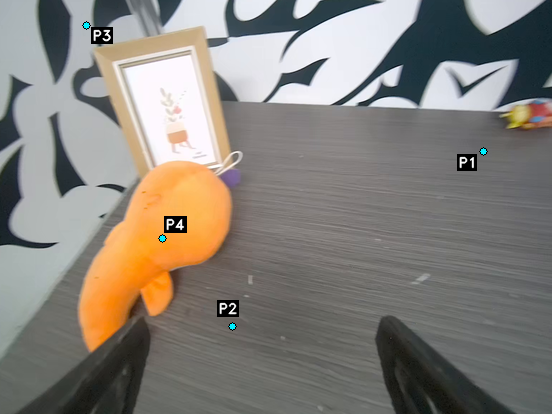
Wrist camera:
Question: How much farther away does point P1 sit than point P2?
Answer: Depth difference is 14.5 cm.

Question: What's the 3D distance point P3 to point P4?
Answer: Looks like 38.3 cm.

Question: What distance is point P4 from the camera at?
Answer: About 23.7 cm from the camera.

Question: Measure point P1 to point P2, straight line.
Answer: Around 44.4 cm, point to point.

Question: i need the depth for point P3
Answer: Approximately 35.6 cm.

